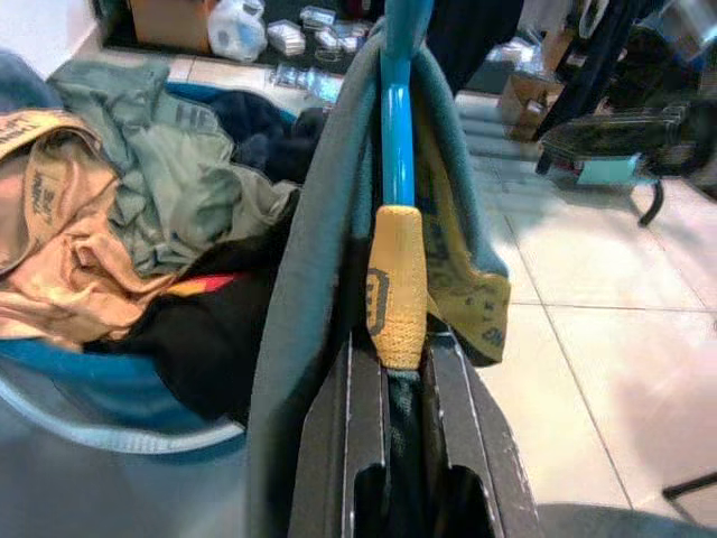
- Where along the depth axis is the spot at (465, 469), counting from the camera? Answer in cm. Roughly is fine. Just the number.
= 6
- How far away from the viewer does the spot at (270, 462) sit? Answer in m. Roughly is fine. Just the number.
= 0.09
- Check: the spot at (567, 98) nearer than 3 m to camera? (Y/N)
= Y
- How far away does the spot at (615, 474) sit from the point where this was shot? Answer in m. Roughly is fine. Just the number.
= 0.98
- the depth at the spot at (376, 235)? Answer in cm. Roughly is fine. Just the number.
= 9
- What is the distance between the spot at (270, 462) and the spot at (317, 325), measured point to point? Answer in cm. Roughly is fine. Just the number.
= 3
